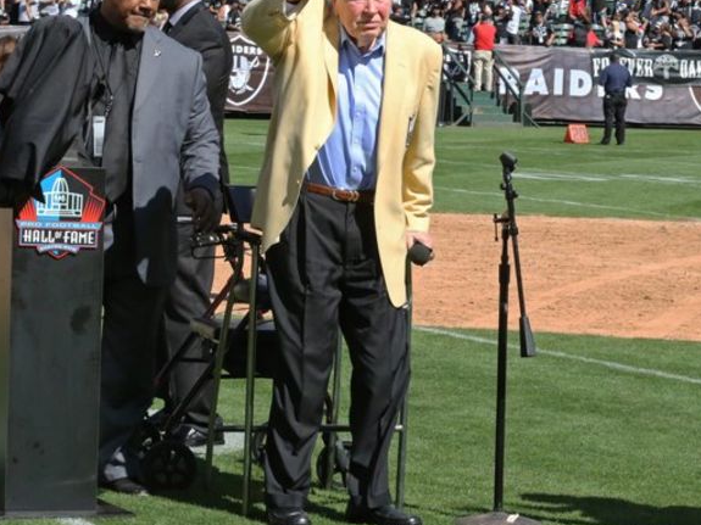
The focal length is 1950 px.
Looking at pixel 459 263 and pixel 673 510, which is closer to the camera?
pixel 673 510

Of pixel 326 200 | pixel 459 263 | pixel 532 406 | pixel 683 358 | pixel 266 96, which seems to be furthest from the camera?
pixel 266 96

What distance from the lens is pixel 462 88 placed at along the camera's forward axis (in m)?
40.8

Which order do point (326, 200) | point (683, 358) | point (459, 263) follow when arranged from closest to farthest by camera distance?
1. point (326, 200)
2. point (683, 358)
3. point (459, 263)

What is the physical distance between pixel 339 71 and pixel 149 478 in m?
1.95

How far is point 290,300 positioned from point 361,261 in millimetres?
299

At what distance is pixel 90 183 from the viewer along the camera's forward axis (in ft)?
23.4

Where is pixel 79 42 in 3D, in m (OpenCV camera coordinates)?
(-1.02, -0.84, 7.38)

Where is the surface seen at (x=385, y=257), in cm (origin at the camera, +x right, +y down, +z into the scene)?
(13, -2, 717)

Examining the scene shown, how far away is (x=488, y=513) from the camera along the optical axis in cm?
752

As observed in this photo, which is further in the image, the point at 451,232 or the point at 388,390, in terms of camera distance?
the point at 451,232

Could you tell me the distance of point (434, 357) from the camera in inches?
483

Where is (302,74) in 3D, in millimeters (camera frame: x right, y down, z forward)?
(-173, -683, 7092)

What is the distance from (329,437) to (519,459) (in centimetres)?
110

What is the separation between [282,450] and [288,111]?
1257 millimetres

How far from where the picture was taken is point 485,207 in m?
23.2

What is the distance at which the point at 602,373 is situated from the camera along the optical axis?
11.8 meters

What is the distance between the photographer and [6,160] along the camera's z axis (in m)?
7.07

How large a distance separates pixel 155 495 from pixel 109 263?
980 mm

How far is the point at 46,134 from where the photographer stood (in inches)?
280

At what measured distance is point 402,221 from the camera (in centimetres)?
724

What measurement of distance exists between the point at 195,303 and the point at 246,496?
1.65 metres

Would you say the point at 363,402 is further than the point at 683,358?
No
